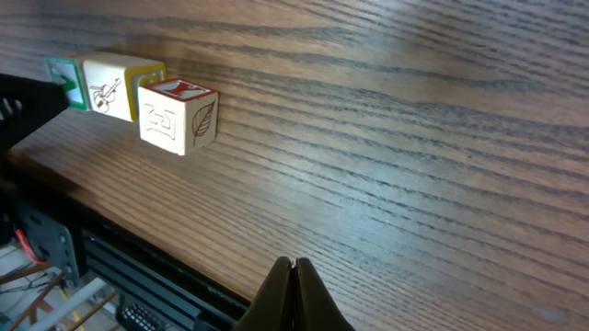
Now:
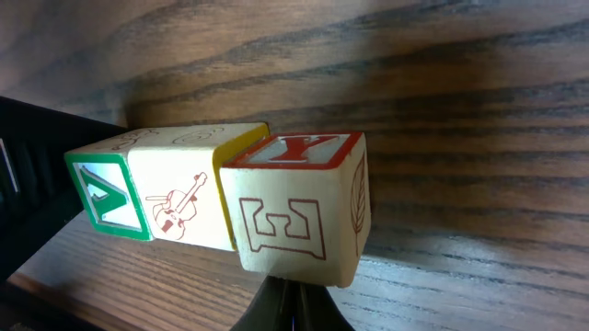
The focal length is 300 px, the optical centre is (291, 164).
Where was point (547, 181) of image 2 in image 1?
[284, 122]
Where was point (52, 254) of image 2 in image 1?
hidden
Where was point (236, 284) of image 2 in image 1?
[147, 159]
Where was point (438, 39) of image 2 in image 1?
[248, 45]
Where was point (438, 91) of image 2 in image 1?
[247, 69]
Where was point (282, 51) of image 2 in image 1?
[184, 28]
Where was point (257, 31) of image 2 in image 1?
[173, 13]
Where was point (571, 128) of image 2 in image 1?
[291, 100]
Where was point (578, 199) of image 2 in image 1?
[293, 133]
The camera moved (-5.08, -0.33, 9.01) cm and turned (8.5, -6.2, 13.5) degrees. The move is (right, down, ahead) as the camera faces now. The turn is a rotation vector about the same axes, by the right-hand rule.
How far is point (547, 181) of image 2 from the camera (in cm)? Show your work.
Match in image 1: (284, 122)
Lens distortion: small
Corrected for the turn = (284, 122) rotated by (-8.5, 6.2, -13.5) degrees = (312, 165)
Disparity in x = 312 - 547 = -235 px
Pixels from centre = 312 - 291 = 21 px
Depth = (focal length * move right - pixels from centre * move ahead) / disparity = (300 * (-5.08) - 21 * 9.01) / (-235) = (-1524 - 189.21) / (-235) = -1713.21 / (-235) = 7.3 cm
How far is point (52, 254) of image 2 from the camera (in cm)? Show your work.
Match in image 1: hidden, so can't triangulate
Depth by eye: about 20.1 cm
